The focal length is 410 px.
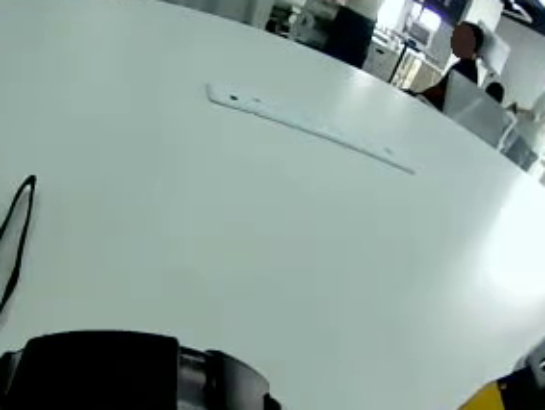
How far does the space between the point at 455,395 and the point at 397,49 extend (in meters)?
3.676

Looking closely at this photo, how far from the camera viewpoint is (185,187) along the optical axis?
28.5cm

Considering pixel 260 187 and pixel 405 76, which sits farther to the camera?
pixel 405 76

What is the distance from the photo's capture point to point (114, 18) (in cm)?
61.9

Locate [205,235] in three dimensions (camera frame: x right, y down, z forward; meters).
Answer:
(-0.042, 0.019, 0.252)

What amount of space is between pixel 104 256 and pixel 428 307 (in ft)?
0.812

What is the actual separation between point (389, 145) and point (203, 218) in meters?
0.420

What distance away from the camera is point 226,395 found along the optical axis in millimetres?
81

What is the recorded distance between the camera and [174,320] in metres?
0.191

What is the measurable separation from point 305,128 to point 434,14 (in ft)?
11.311

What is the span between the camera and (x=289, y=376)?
0.196 meters

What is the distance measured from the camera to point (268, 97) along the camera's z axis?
52.7 centimetres

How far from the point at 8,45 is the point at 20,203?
1.014ft

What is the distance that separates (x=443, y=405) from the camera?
0.755 ft

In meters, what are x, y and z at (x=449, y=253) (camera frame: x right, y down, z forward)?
(0.193, 0.045, 0.406)

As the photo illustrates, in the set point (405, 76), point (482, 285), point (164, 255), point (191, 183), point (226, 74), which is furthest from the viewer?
point (405, 76)

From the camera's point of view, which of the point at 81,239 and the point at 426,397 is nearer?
the point at 81,239

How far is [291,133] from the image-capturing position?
1.501ft

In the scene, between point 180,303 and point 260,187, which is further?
point 260,187

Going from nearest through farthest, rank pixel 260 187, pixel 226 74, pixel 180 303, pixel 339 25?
pixel 180 303 → pixel 260 187 → pixel 226 74 → pixel 339 25

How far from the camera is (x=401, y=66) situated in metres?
3.523

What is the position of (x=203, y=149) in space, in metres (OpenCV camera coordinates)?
(-0.058, -0.048, 0.342)

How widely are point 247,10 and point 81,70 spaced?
1.258 meters
